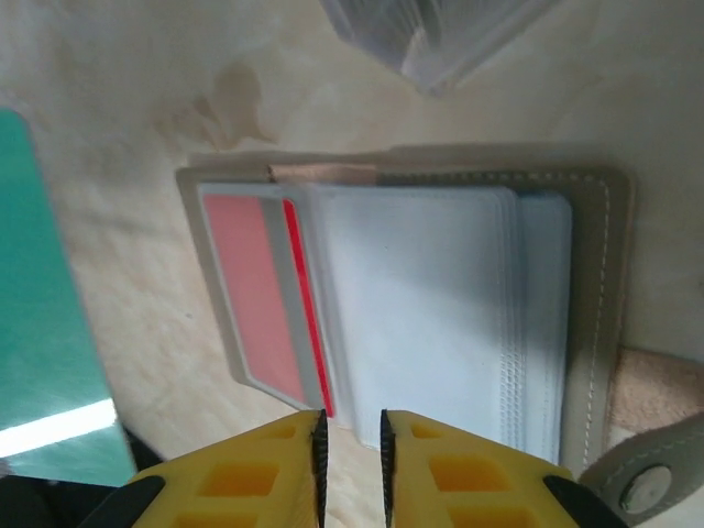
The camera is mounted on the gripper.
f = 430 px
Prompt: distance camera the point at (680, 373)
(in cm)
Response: 8.9 centimetres

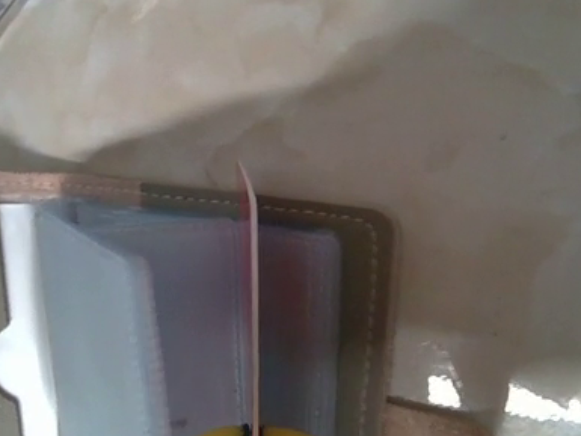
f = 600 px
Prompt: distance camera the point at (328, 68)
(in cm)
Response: 11.3 centimetres

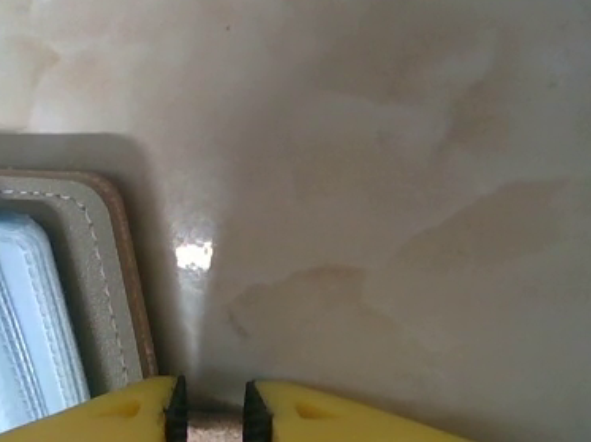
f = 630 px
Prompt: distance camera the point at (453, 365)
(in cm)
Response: 8.0 centimetres

